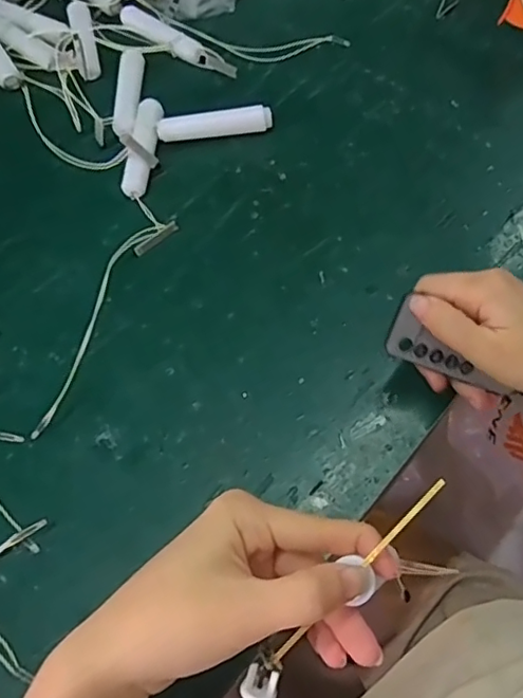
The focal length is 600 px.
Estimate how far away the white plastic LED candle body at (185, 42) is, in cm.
53.0
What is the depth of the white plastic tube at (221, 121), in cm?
48.2
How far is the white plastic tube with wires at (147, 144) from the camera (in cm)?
47.6
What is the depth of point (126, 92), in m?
0.49
